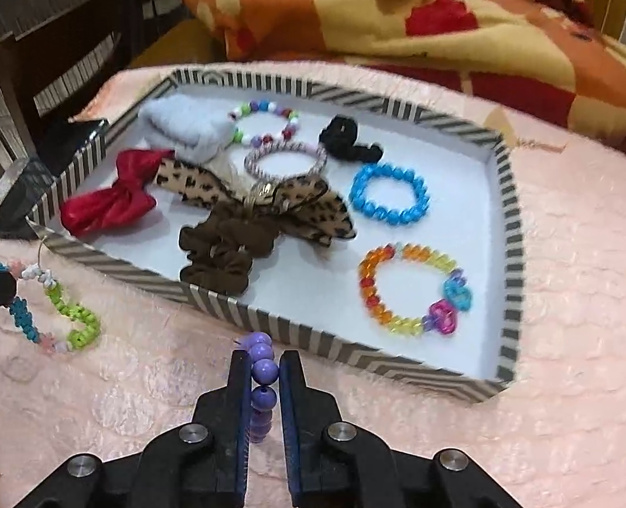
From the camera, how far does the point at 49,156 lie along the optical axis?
0.921 ft

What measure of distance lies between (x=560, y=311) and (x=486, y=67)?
0.855 feet

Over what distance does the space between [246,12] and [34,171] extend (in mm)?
270

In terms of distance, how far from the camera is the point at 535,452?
165 mm

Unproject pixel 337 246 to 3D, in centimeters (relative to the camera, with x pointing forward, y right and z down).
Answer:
(23.8, 1.6, -0.5)

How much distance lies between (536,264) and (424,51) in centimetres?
23.5

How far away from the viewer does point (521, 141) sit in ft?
1.05

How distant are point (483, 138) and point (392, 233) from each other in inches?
5.41

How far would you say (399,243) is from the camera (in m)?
0.23

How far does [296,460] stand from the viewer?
71mm

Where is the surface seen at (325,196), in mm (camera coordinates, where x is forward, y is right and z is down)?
(194, 7, -31)

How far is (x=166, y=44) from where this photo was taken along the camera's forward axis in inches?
18.54

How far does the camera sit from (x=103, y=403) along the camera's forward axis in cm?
16.8

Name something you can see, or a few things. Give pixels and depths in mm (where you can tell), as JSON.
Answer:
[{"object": "blue bracelet", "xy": [389, 195]}, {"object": "purple bead bracelet", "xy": [264, 371]}, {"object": "patterned blanket", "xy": [430, 13], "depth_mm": 312}, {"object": "leopard bow", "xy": [254, 198], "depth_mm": 233}, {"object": "orange bracelet", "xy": [412, 291]}]

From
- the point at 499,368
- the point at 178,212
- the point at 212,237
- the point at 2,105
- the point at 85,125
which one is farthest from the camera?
the point at 2,105

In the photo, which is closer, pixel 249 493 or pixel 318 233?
pixel 249 493

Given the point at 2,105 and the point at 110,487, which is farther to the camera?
the point at 2,105

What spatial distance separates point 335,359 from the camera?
19.0 centimetres
